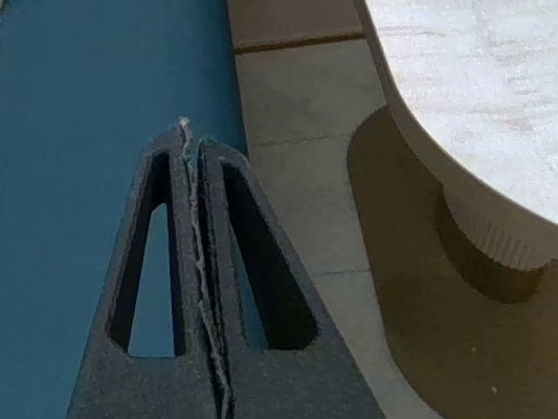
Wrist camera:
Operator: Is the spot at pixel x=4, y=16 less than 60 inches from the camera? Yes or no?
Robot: Yes.
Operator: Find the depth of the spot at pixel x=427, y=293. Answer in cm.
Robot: Approximately 118.4 centimeters.
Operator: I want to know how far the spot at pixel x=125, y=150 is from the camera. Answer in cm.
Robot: Approximately 80.9 centimeters.
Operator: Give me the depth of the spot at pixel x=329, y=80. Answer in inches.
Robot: Approximately 61.5 inches.
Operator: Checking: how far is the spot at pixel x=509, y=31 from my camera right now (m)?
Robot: Approximately 0.417 meters.
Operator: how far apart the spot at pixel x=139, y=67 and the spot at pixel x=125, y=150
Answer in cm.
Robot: Approximately 16.5 centimeters.
